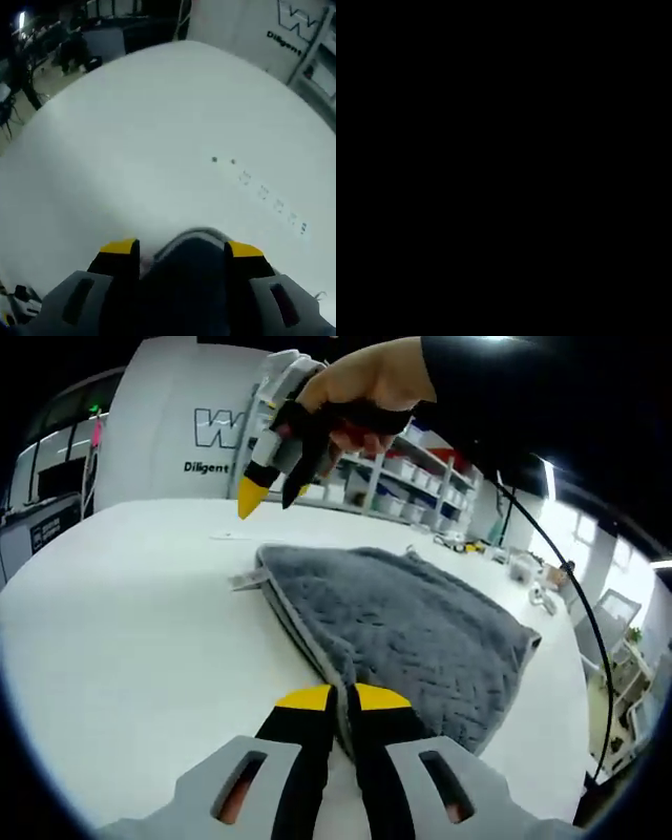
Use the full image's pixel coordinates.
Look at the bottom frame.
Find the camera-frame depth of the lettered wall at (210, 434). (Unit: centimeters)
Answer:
183.7
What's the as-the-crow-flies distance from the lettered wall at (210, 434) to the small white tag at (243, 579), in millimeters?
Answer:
2792
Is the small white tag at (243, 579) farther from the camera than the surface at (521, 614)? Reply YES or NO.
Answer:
NO.
